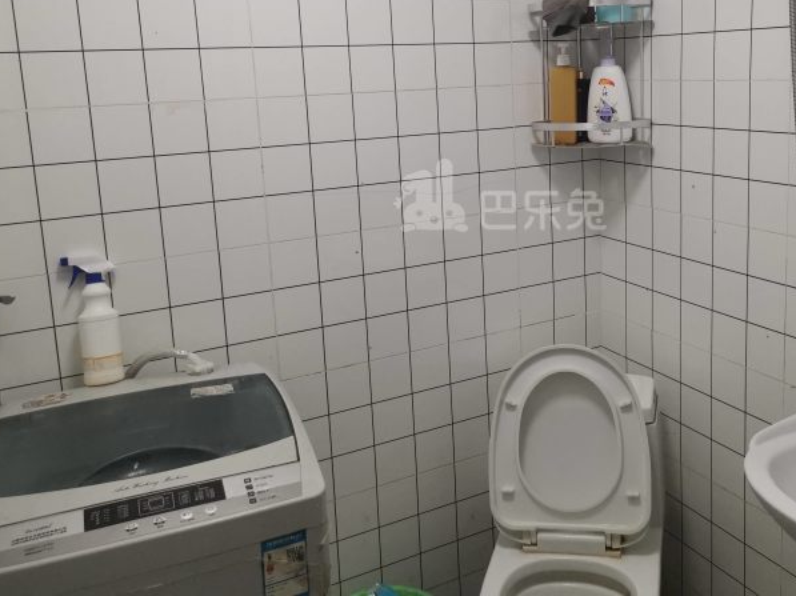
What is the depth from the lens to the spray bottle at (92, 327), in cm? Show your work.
Edge pixels: (83, 252), (111, 384)
Physical size across the line of sight ≈ 24.5 cm
Size in the image = √((111 - 83)² + (384 - 252)²) = 135 px
Focal length ≈ 830 px
Distance from the camera = focal length · physical size / size in the image = 830 · 24.5 / 135 = 150.6 cm
